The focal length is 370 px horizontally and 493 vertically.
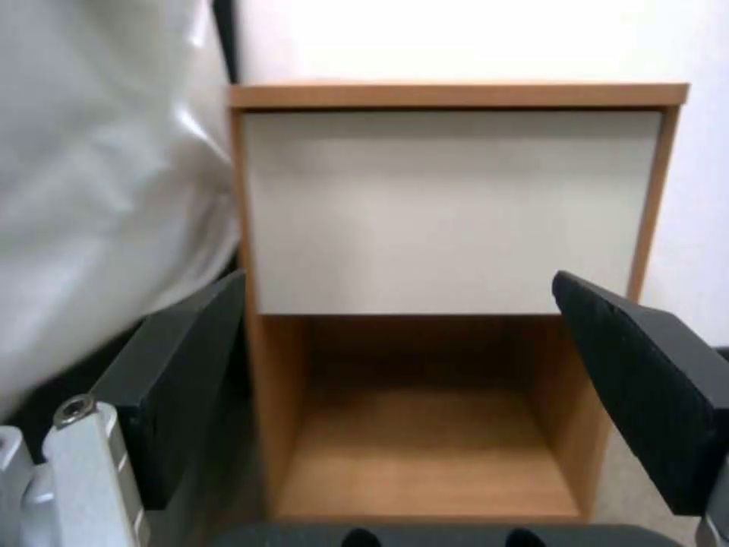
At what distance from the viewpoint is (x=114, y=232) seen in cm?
28.0

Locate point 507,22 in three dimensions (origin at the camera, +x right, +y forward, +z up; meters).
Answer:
(0.222, 0.575, 0.291)

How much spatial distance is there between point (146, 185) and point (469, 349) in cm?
55.1

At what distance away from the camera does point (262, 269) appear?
34.5 cm

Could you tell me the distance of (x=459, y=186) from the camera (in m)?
0.32

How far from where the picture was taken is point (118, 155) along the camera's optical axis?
0.28 metres

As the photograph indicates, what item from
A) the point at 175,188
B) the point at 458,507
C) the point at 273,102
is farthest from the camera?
the point at 458,507

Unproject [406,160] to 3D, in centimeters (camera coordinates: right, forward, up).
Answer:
(3.5, 31.0, 7.0)

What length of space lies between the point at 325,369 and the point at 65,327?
18.02 inches

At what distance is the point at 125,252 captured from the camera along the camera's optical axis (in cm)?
29.4

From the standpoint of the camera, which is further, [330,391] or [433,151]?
[330,391]

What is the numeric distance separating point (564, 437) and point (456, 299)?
246 mm

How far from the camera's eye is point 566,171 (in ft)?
1.02

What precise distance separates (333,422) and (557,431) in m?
0.31

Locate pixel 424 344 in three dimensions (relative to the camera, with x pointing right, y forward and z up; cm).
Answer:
(11.0, 69.0, -9.9)

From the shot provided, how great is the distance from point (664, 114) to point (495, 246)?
0.488 feet

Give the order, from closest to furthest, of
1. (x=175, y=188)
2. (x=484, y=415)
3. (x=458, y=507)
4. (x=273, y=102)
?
1. (x=273, y=102)
2. (x=175, y=188)
3. (x=458, y=507)
4. (x=484, y=415)

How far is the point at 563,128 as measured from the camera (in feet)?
0.98

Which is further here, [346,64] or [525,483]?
[346,64]

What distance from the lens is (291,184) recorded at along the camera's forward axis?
1.051 feet

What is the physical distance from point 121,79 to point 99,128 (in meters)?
0.05

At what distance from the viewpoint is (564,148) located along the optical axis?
0.30 m
